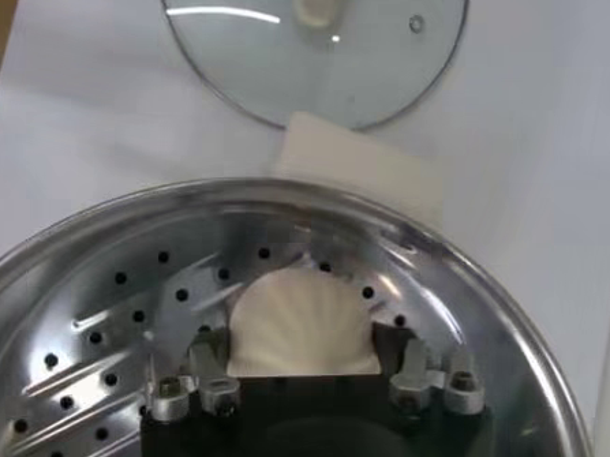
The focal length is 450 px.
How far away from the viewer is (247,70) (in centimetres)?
40.2

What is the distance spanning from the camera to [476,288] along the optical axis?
0.24 metres

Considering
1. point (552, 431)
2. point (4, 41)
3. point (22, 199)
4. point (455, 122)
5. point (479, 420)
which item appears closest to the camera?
point (479, 420)

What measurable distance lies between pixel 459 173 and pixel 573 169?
4.45 inches

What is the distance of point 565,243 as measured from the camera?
41.9 centimetres

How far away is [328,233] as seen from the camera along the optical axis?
25.8 cm

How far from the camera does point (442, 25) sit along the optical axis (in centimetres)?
41.7

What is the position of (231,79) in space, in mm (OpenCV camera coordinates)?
(-66, -132, 400)

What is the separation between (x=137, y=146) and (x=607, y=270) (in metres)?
0.44

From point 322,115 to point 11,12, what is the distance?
1.06 meters

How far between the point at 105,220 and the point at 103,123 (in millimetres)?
184

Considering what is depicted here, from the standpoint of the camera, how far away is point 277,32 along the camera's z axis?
405mm

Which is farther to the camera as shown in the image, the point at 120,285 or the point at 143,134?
the point at 143,134

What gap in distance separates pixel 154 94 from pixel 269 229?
209 millimetres

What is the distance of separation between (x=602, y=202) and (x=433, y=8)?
24.0 cm

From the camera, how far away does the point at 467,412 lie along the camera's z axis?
151mm

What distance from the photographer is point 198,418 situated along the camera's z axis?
5.75 inches

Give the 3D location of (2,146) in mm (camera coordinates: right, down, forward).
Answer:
(-255, -69, 370)

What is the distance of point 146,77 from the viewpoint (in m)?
0.39

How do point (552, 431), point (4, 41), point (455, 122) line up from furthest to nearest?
point (4, 41), point (455, 122), point (552, 431)

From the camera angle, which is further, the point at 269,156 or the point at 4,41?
the point at 4,41

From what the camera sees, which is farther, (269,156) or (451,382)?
(269,156)

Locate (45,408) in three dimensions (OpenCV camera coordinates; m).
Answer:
(-0.133, 0.092, 0.222)
